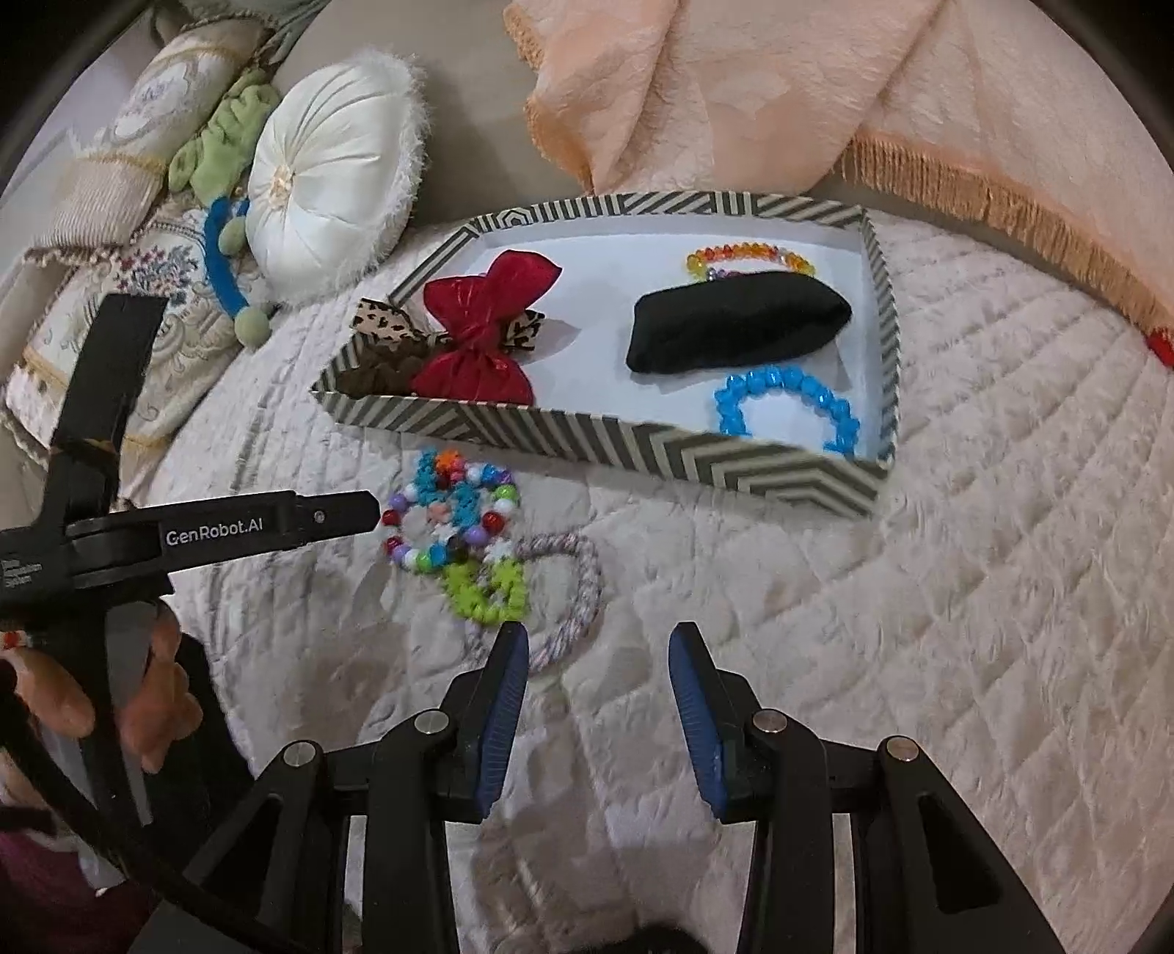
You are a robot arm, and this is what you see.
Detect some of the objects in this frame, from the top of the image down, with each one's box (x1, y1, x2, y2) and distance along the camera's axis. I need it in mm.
- striped box lid: [312, 191, 900, 516]; 139 mm
- colorful beaded bracelet: [685, 243, 816, 281]; 251 mm
- red bow hair clip: [412, 250, 561, 405]; 226 mm
- black fabric headband: [626, 272, 852, 374]; 177 mm
- leopard print bow: [351, 299, 545, 352]; 266 mm
- blue beaded bracelet: [714, 365, 860, 456]; 186 mm
- colorful beaded bracelet: [382, 450, 519, 573]; 210 mm
- colorful beaded bracelet: [466, 531, 602, 674]; 161 mm

